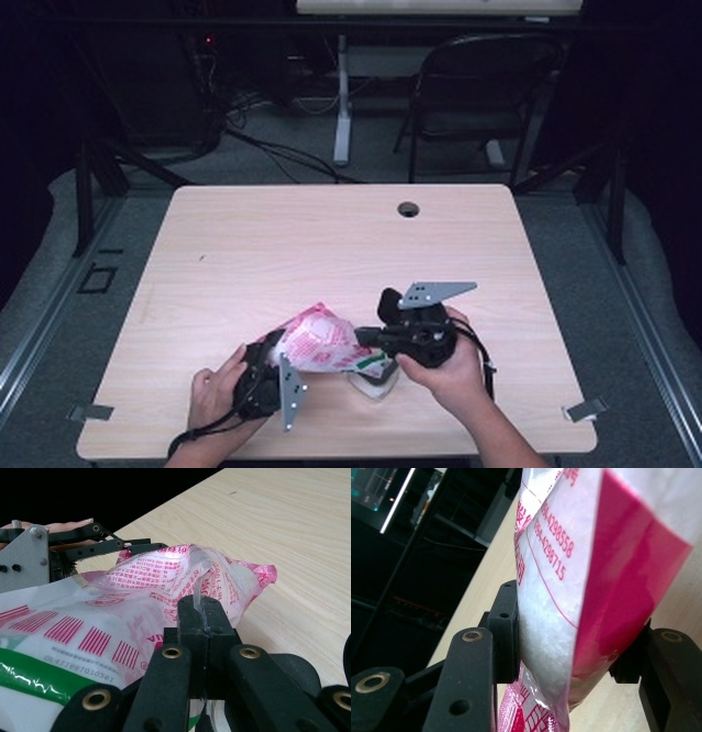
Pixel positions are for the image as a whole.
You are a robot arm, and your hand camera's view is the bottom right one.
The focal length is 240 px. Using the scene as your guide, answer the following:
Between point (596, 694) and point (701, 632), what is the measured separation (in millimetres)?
86

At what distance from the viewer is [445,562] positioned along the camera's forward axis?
1.85 meters

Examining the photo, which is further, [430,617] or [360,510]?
[360,510]

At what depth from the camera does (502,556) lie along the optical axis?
45.0cm

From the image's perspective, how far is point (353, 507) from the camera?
2.48m

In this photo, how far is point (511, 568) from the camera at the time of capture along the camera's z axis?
1.306 feet

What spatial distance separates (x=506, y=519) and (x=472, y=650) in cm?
49.5

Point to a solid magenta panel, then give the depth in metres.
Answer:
(634, 573), 0.054 metres

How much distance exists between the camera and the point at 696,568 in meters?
0.15

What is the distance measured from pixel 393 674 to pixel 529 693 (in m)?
0.04

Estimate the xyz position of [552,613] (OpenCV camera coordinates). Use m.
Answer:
(0.007, 0.004, 0.064)

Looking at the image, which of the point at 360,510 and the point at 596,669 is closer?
the point at 596,669

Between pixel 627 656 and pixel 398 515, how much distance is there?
2.80m

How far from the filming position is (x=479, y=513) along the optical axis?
192.5 cm

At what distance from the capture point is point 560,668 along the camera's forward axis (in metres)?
0.07

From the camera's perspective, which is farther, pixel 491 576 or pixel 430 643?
pixel 430 643

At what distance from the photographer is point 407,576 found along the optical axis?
1771 mm

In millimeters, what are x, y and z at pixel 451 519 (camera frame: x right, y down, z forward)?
(-504, -545, 1647)
